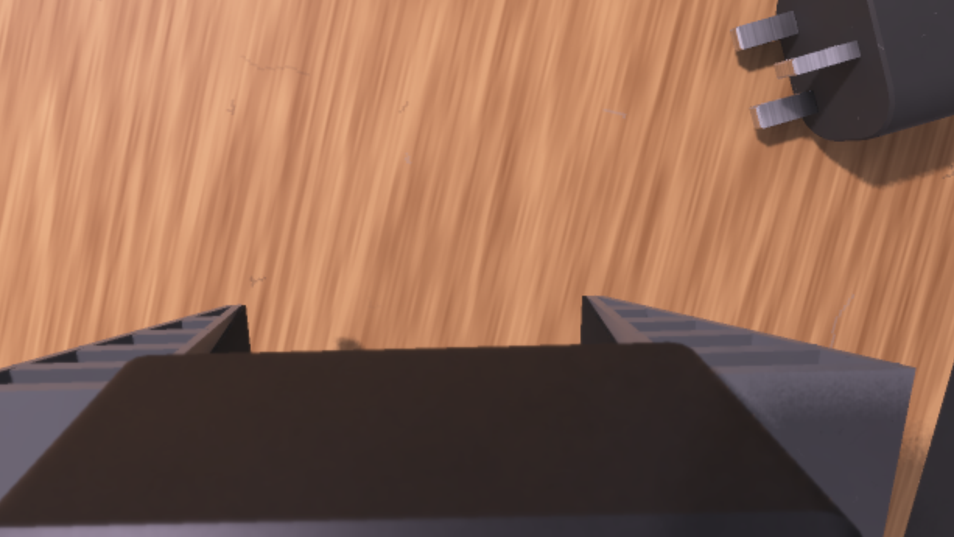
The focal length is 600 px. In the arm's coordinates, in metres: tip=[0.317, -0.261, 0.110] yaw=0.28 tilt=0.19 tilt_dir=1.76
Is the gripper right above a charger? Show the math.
Charger: pixel (878, 36)
Going straight down, the gripper lands at: (413, 299)
Offset right in the image ≈ 0.108 m
Offset up in the image ≈ 0.065 m
Image right, in the arm's axes = (cos(yaw), sin(yaw)) = (cos(0.28), sin(0.28)) = (0.961, 0.276)
Image up, in the arm's axes = (-sin(yaw), cos(yaw)) = (-0.276, 0.961)
Move = offset right · image right + offset up · image up = 0.108 · (0.961, 0.276) + 0.065 · (-0.276, 0.961) = (0.086, 0.092) m
Goal = tip + move = (0.317, -0.261) + (0.086, 0.092) = (0.403, -0.169) m
Length of the move = √(0.086² + 0.092²) = 0.126 m
Lined up (within 0.02 m)? 0.126 ≥ 0.02, so no
